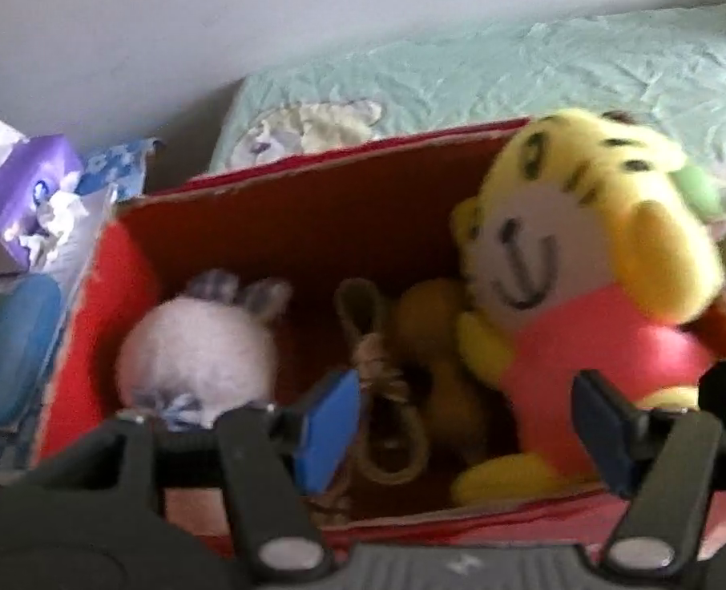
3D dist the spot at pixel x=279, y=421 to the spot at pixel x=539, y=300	0.149 metres.
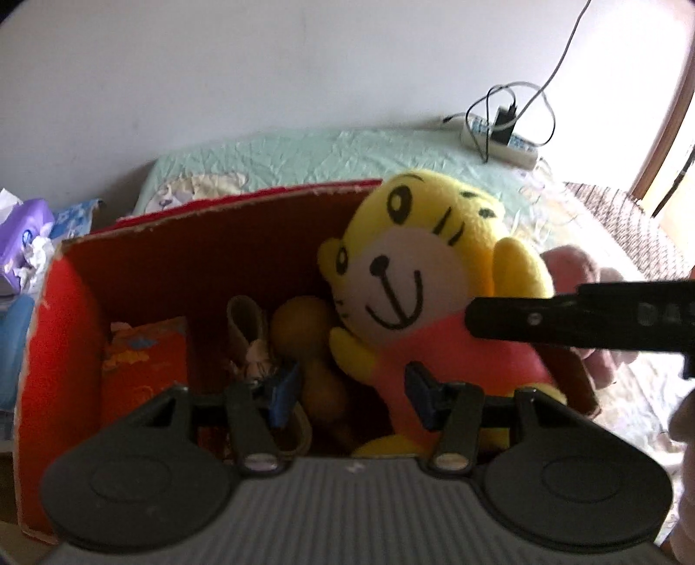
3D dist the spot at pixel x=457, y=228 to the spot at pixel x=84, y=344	0.254 metres.
